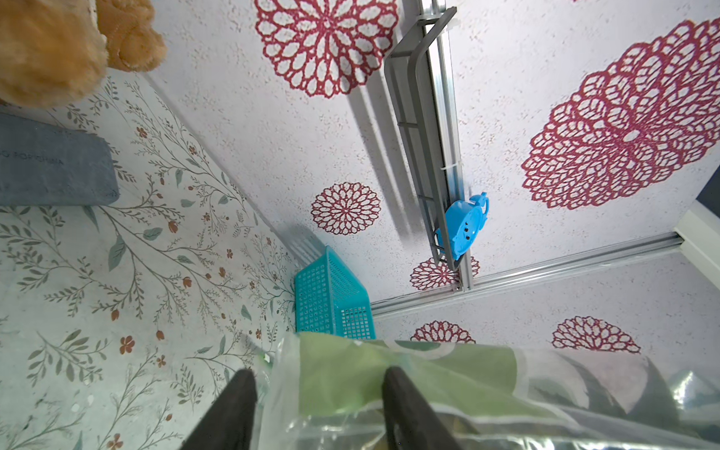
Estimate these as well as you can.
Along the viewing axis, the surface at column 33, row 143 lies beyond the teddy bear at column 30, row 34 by 0.084 m.
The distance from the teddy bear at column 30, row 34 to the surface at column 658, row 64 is 0.765 m.
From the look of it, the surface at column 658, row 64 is 0.514 m from the camera.
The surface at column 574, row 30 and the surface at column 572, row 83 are 0.083 m apart.
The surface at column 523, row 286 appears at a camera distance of 0.920 m.
